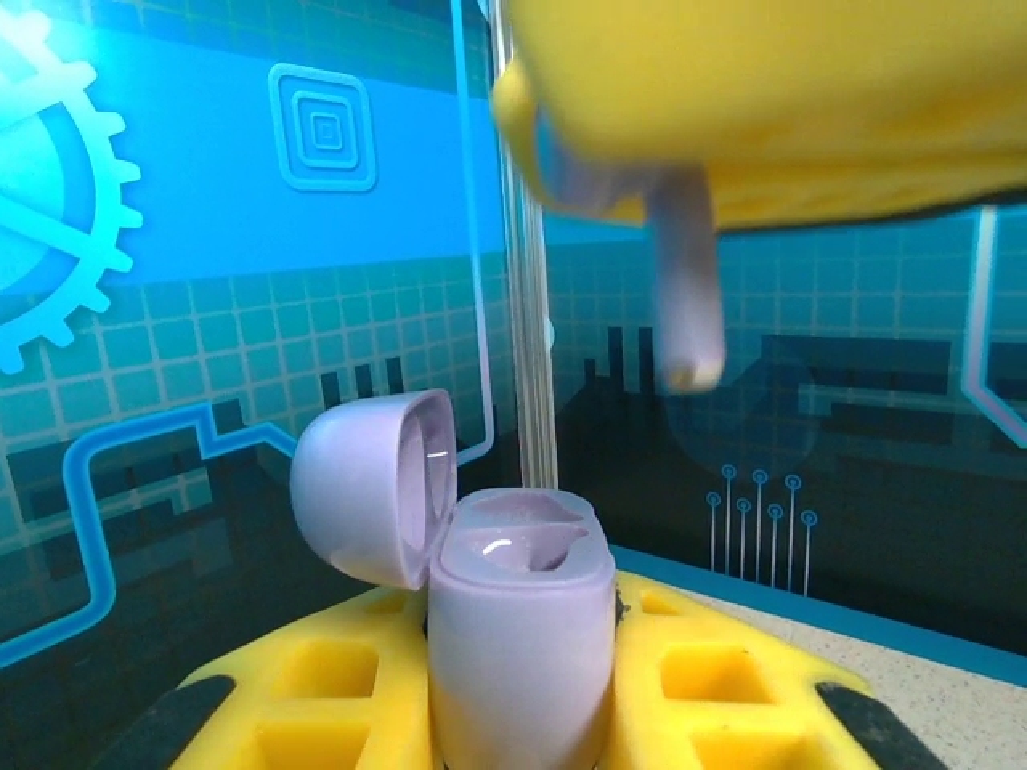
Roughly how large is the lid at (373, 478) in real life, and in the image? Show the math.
Actual span: about 2.0 cm
Edge pixels: (371, 398), (376, 583)
Span in the image = sqrt((376 - 371)^2 + (583 - 398)^2) = 185 px
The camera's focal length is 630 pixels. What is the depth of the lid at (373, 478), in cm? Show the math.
Distance = focal length * actual span / span in the image = 630 * 2.0 / 185 = 6.8 cm
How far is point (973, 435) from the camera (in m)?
0.580
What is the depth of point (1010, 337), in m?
0.546
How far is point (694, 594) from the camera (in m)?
0.729
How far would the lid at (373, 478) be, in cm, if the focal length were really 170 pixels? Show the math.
Distance = focal length * actual span / span in the image = 170 * 2.0 / 185 = 1.8 cm
